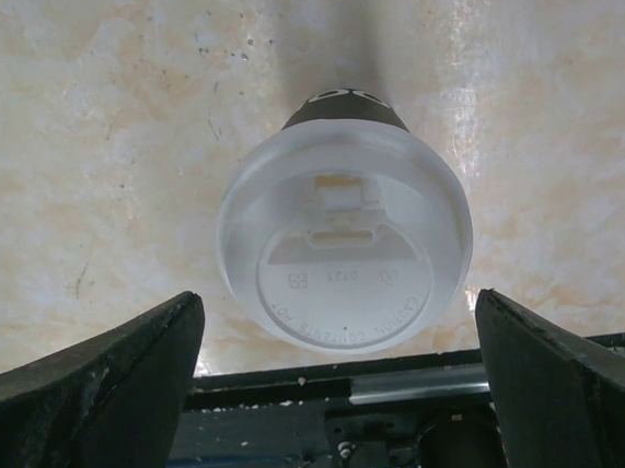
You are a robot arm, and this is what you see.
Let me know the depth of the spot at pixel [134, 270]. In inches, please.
12.2
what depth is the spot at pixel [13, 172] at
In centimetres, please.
28.0
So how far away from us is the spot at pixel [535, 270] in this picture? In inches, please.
11.5
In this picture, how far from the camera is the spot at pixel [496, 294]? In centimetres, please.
13.3
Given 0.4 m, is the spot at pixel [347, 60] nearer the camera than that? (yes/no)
Yes
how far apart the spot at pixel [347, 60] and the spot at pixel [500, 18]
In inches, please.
3.0
